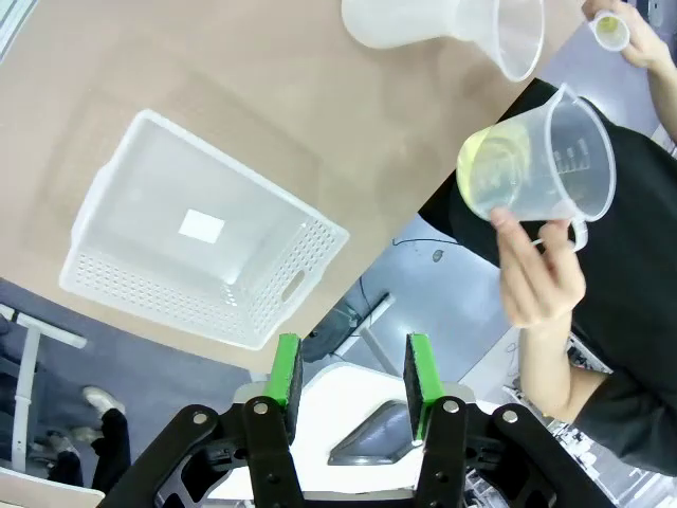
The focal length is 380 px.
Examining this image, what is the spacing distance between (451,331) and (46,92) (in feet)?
8.840

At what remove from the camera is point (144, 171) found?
389 millimetres

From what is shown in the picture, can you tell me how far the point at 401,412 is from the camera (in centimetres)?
95.6

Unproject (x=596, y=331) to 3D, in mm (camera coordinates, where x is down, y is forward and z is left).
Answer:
(109, 482, -385)

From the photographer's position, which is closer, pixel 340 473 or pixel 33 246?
pixel 33 246

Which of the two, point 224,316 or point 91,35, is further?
point 224,316

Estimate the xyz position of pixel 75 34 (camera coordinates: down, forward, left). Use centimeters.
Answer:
(-22.5, 26.9, 26.6)

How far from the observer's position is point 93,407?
150.8cm

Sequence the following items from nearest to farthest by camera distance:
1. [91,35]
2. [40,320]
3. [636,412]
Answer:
[91,35] < [636,412] < [40,320]

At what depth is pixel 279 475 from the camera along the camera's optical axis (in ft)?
0.260

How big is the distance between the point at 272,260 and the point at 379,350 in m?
1.452

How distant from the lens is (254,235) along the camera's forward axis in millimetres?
502

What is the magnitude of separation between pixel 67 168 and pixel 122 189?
0.072m

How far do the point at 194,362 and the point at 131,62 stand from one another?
159.4 cm

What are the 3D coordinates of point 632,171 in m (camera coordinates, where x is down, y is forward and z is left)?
(-0.125, 0.428, -0.419)

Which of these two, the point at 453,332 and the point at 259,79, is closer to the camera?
the point at 259,79

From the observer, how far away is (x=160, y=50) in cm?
32.4

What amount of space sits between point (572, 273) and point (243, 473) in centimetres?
90.0

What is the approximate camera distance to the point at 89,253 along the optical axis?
40.1 cm

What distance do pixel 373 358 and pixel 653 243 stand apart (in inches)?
79.24

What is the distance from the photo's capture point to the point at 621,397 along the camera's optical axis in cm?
42.5

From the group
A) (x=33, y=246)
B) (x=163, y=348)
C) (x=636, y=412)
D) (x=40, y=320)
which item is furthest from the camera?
(x=163, y=348)

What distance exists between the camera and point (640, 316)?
0.407 metres
